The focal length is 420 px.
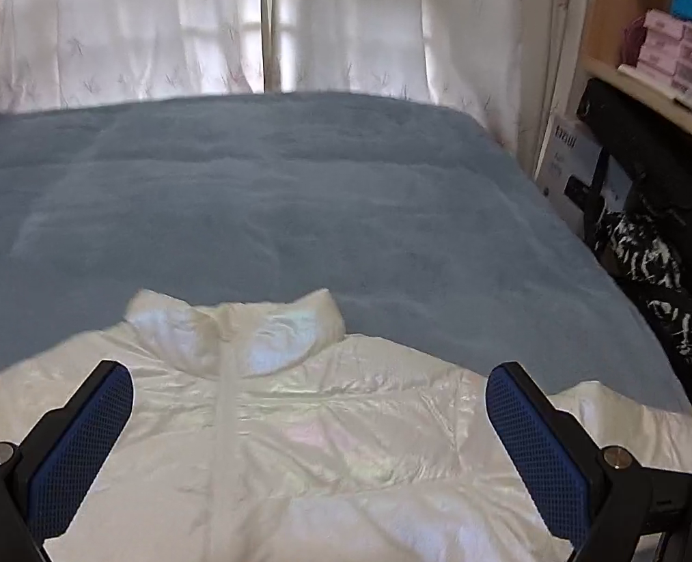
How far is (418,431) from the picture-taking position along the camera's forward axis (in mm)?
394

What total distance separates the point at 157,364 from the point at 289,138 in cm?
64.7

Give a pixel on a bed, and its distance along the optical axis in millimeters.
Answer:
[239,207], 693 millimeters

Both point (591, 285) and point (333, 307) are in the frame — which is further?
point (591, 285)

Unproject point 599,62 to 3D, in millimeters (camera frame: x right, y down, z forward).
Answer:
(723, -579, 906)

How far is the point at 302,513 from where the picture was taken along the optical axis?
12.83 inches

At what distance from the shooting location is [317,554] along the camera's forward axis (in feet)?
0.97

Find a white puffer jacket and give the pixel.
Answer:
(307,440)

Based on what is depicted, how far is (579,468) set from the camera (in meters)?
0.07

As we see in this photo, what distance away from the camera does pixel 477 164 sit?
90.3cm

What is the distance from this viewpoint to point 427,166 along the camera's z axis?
864mm

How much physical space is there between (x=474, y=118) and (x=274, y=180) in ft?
2.15

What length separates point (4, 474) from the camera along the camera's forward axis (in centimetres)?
5.4

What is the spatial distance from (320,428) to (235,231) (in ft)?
1.21

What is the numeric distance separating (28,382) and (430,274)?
56.2 cm

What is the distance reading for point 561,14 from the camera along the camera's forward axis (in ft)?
2.93

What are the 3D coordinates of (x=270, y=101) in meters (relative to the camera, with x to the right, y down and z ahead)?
(-0.202, -0.488, 1.068)

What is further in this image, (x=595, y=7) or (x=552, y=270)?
(x=595, y=7)

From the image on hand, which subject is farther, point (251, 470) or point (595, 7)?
point (595, 7)
